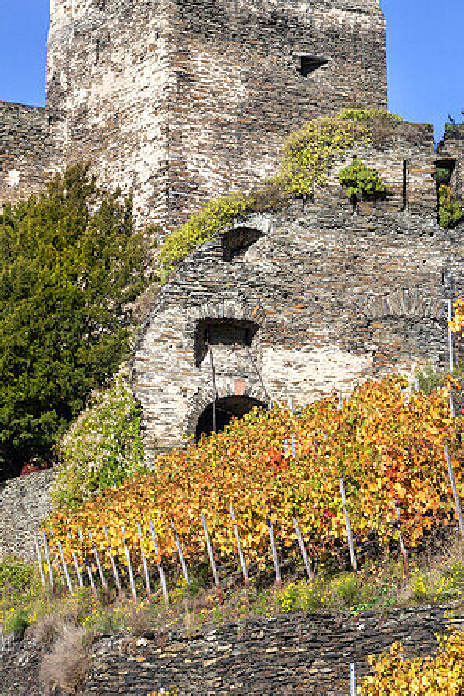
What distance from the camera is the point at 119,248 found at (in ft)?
92.7

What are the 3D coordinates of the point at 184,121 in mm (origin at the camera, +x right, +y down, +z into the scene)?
(-836, -3961, 28882)

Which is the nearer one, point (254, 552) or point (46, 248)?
point (254, 552)

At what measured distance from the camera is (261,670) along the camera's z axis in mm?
15190

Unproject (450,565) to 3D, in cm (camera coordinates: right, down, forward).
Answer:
(199, 197, 1517)

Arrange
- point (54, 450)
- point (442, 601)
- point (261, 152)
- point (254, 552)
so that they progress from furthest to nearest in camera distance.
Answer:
point (261, 152), point (54, 450), point (254, 552), point (442, 601)

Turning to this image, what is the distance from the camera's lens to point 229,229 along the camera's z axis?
85.8 ft

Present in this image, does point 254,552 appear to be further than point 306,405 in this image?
No

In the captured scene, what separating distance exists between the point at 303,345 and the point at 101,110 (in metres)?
7.41

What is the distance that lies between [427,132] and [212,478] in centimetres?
1091

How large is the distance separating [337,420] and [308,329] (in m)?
6.60

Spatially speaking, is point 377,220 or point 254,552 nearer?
point 254,552

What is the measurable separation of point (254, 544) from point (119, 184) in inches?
515

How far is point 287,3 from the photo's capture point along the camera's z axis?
30410mm

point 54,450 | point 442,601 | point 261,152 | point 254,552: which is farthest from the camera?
point 261,152

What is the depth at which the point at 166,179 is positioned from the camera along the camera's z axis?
2844 centimetres

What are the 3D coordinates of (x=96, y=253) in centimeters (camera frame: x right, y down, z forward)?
(-230, -161, 2805)

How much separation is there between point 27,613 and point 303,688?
6245mm

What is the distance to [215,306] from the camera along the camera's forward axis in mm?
25070

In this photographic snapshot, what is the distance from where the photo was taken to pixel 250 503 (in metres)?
17.6

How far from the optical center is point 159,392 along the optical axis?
24.5 metres

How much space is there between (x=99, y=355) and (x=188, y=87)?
240 inches

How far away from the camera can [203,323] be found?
2508 cm
